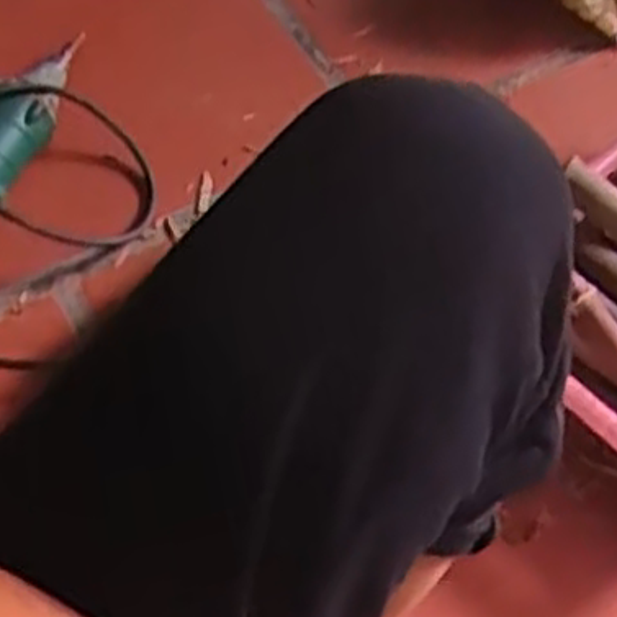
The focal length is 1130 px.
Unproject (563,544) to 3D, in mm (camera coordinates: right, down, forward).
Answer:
(161, 148, 713)

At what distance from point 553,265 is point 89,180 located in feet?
1.745

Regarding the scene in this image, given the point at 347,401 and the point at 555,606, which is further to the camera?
the point at 555,606

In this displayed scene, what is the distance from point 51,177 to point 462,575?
40.4cm

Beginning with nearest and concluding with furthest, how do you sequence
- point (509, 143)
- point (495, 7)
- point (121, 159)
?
1. point (509, 143)
2. point (121, 159)
3. point (495, 7)

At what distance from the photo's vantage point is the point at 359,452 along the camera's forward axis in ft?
1.184

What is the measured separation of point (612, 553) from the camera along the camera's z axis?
706 mm

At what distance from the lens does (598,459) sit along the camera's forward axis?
0.725 meters

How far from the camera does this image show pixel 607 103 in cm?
93.8

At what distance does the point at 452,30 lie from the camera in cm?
105.8

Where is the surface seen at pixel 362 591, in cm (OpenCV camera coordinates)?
(1.8, 9.3, 37.6)

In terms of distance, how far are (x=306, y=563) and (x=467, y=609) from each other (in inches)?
13.48

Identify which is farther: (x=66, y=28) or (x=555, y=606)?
(x=66, y=28)

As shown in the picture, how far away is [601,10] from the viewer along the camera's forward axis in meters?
0.906

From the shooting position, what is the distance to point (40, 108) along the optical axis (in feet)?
2.604

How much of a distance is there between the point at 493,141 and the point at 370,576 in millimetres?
147

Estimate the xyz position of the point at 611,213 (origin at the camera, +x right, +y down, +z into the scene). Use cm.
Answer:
(19.6, -6.1, 71.9)

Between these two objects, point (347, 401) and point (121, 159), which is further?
point (121, 159)

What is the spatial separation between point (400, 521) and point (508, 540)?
36.3 centimetres

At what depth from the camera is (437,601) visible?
0.685 m

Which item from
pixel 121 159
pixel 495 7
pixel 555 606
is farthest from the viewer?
pixel 495 7

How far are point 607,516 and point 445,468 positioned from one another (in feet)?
1.289

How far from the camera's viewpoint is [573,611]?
691mm
